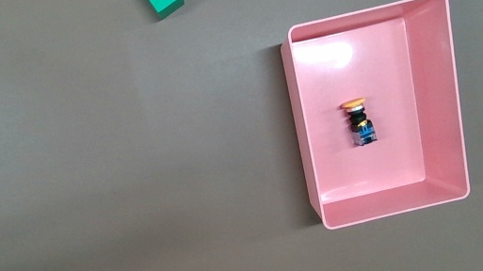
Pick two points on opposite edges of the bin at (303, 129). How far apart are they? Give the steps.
Actual size ≈ 32.8 cm
Edges: (361, 10), (401, 213)
Size in the image = sqrt((401 - 361)^2 + (213 - 10)^2) = 207 px
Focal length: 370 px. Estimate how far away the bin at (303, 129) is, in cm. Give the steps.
Depth = focal length * actual size / size in the image = 370 * 32.8 / 207 = 58.6 cm
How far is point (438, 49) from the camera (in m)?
0.573
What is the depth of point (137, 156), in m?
0.658
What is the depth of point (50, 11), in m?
0.612
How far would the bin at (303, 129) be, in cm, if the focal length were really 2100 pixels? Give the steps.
Depth = focal length * actual size / size in the image = 2100 * 32.8 / 207 = 332.8 cm
